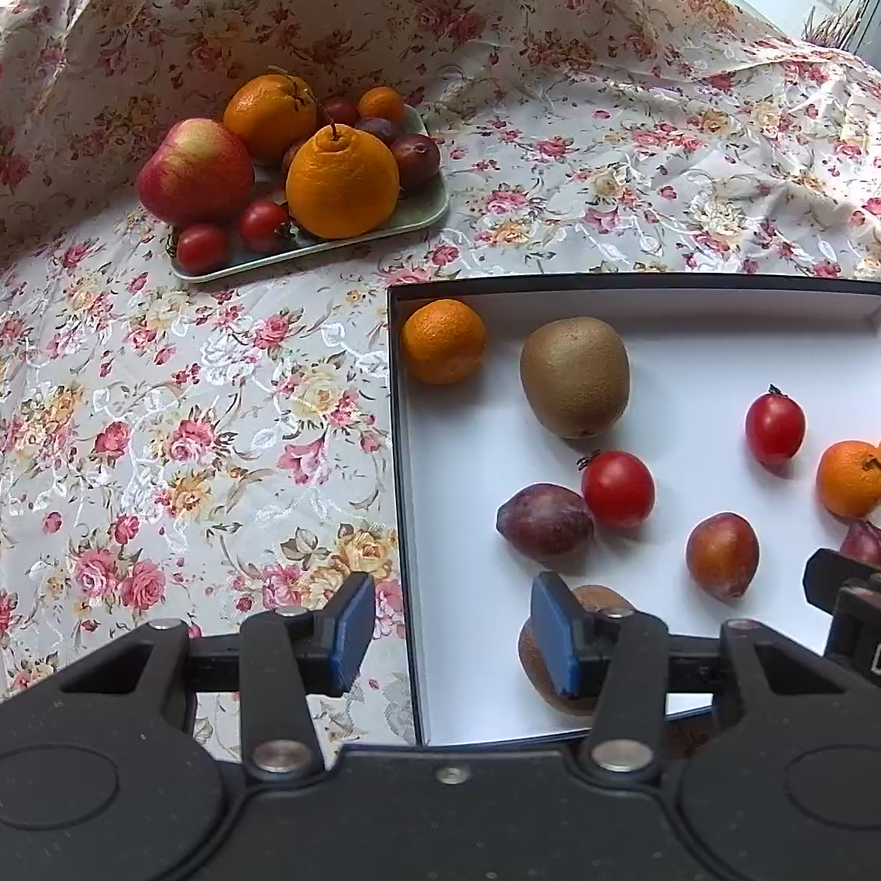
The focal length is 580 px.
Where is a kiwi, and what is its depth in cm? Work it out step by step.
Location: (576, 376)
Edge pixels: (566, 318), (586, 438)
Size in pixels = sqrt((586 - 566)^2 + (438 - 318)^2) = 122 px
True size: about 5.7 cm
Depth = focal length * true size / size in pixels = 580 * 5.7 / 122 = 27.1 cm
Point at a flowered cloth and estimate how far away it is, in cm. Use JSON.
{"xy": [101, 427], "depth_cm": 29.6}
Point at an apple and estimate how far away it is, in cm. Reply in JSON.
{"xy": [194, 171], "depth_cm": 29.3}
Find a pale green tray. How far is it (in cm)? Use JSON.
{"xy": [427, 214], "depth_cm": 34.9}
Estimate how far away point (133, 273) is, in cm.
34.2
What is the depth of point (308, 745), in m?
0.063
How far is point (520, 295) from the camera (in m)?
0.289
